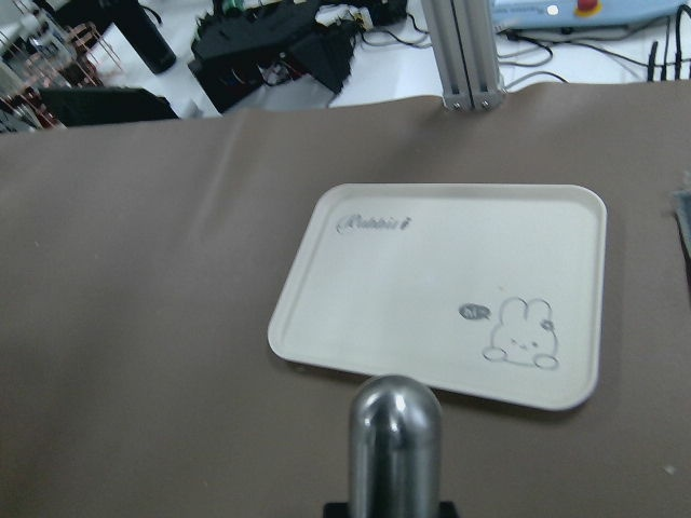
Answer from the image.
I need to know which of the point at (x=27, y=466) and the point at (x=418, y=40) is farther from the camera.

The point at (x=418, y=40), I'd say.

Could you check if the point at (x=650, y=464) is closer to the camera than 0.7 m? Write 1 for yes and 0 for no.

1

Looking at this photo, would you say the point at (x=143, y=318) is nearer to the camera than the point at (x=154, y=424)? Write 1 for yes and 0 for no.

0

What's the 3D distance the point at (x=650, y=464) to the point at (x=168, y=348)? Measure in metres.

roughly 0.474 m

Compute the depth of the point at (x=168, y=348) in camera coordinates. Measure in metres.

Depth: 0.571 m.

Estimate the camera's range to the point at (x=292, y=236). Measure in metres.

Somewhere near 0.600 m.

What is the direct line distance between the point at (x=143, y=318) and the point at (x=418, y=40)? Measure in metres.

Around 0.676 m, point to point.

